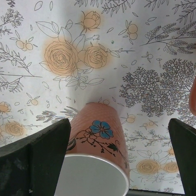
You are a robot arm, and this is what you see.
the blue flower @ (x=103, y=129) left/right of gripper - left
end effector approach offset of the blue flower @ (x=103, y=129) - 0.007 metres
